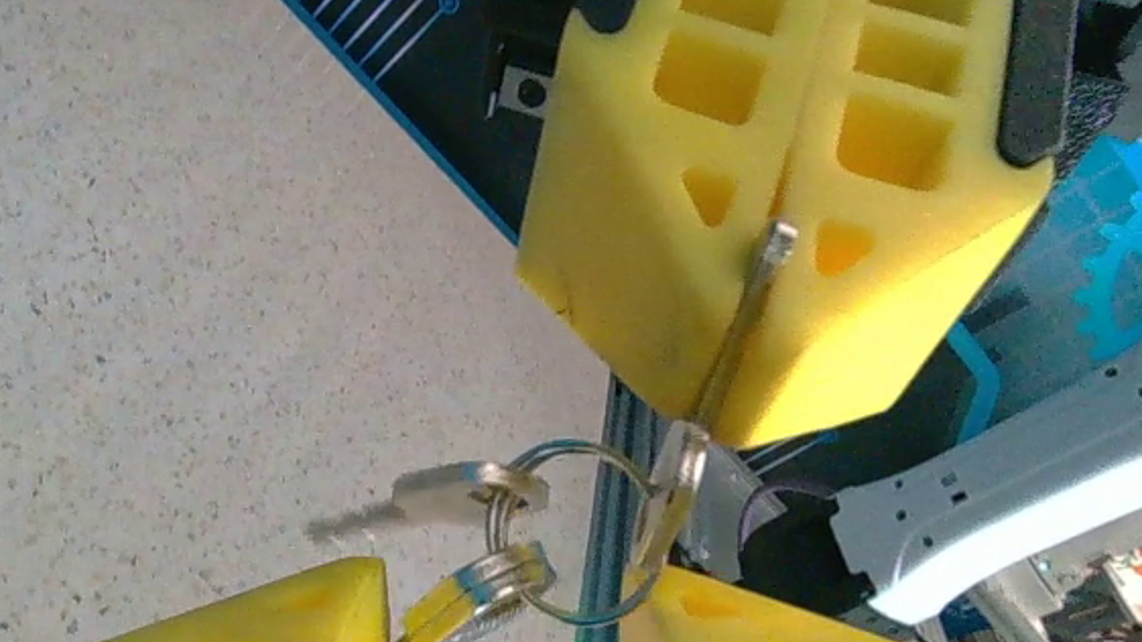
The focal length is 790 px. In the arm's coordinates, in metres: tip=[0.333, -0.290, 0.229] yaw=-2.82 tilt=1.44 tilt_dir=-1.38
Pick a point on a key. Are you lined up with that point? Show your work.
Key: at (748, 315)
Where the gripper would land if it went straight down: (502, 604)
Error right in the image ≈ -0.013 m (measured in the arm's xy plane; from this camera angle, the point appears right of the landing spot)
Error up in the image ≈ 0.001 m
Image right, in the arm's axes = (cos(yaw), sin(yaw)) = (cos(-2.82), sin(-2.82)) = (-0.949, -0.316)
Image up, in the arm's axes = (-sin(yaw), cos(yaw)) = (0.316, -0.949)
Move = error right × image right + error up × image up = -0.013 × (-0.949, -0.316) + 0.001 × (0.316, -0.949) = (0.013, 0.003) m
New position = tip + move = (0.333, -0.290) + (0.013, 0.003) = (0.346, -0.287) m
Distance to move = √(0.013² + 0.003²) = 0.013 m
Lined up (within 0.02 m)? 0.013 < 0.02, so yes
